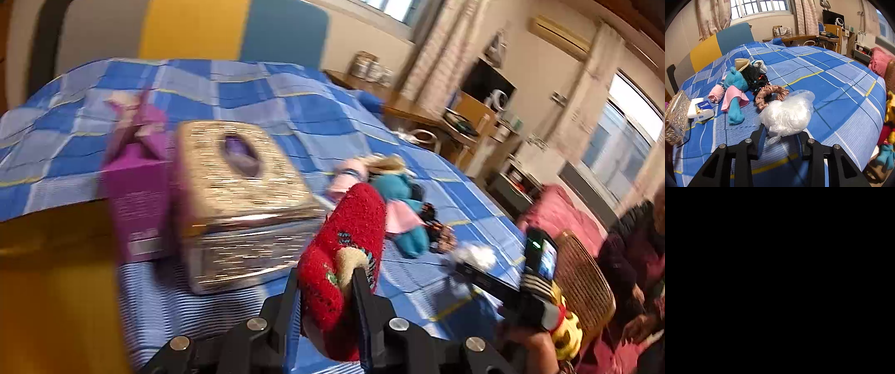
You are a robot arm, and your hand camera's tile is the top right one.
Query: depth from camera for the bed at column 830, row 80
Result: Approximately 20.5 cm.
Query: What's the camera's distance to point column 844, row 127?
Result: Looks like 11.3 cm.
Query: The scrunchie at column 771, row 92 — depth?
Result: It's about 16.6 cm away.
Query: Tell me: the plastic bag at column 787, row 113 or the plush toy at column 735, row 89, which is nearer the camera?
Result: the plastic bag
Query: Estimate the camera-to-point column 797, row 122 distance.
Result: Point column 797, row 122 sits about 8.3 cm away.
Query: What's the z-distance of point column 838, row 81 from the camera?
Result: It's about 19.7 cm away.
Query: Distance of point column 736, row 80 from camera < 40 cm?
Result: Yes
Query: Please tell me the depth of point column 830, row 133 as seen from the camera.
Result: It's roughly 11.5 cm from the lens.
